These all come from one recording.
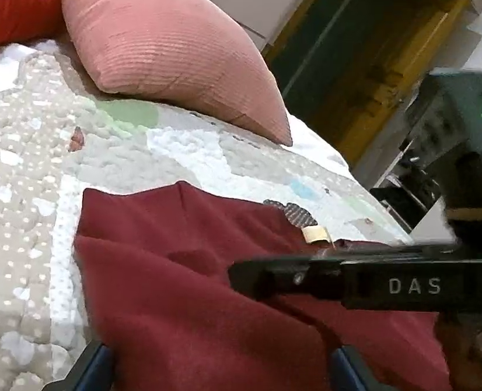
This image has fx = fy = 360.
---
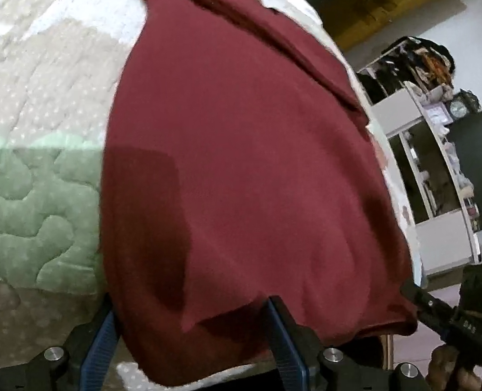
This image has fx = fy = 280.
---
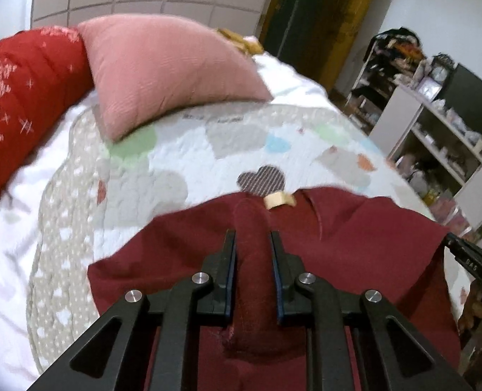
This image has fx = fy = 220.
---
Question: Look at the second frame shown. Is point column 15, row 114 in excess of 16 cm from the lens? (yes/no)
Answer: no

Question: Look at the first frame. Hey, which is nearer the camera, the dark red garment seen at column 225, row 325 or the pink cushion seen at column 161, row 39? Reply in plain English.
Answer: Measured from the camera, the closer of the dark red garment seen at column 225, row 325 and the pink cushion seen at column 161, row 39 is the dark red garment.

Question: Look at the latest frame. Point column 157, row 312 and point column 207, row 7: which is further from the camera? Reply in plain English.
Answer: Between point column 207, row 7 and point column 157, row 312, the one that lies farther from the camera is point column 207, row 7.

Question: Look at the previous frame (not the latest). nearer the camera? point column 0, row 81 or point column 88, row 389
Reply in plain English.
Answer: Point column 0, row 81 and point column 88, row 389 differ in depth, and the closer of them is point column 88, row 389.

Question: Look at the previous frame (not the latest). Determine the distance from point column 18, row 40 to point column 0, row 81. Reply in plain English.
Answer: The vector from point column 18, row 40 to point column 0, row 81 has a length of 3.6 cm.

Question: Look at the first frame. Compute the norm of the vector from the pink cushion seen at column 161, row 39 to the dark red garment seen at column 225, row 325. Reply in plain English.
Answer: The distance separating the pink cushion seen at column 161, row 39 and the dark red garment seen at column 225, row 325 is roughly 34.1 cm.

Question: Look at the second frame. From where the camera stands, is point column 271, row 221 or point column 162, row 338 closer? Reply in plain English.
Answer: Between point column 271, row 221 and point column 162, row 338, the one closer to the camera is point column 162, row 338.

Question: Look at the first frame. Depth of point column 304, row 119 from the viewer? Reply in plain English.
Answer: The distance between the lens and point column 304, row 119 is 335.3 cm.

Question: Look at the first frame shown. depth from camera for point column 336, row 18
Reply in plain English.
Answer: Relative to the camera, point column 336, row 18 sits at a depth of 300.7 cm.

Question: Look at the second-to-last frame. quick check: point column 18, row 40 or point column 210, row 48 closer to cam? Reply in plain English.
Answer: Looking at point column 18, row 40 and point column 210, row 48, what sits nearer the lens is point column 18, row 40.

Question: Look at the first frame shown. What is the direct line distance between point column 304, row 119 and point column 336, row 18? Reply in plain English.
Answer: As the crow flies, point column 304, row 119 to point column 336, row 18 is 106.3 cm.

